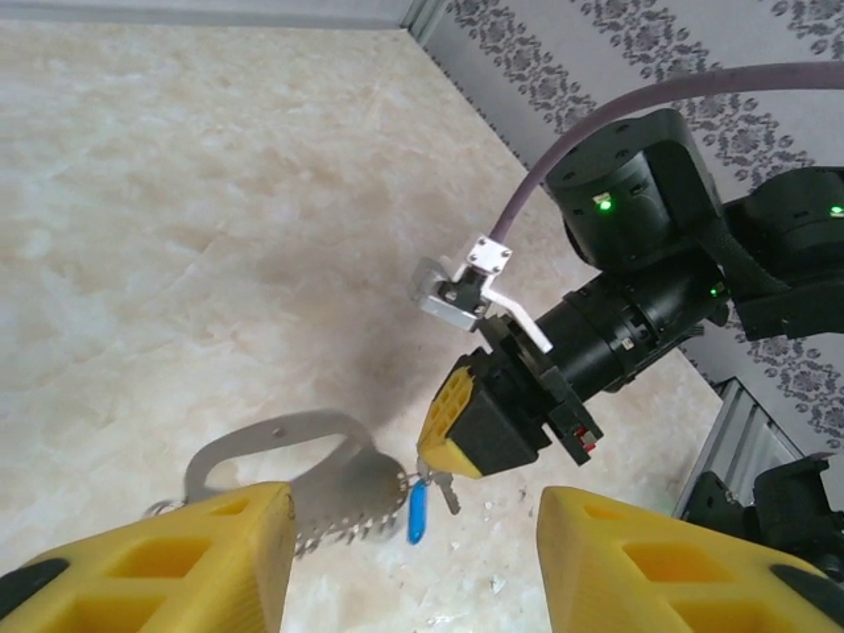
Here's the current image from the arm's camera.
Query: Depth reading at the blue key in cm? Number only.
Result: 36.5
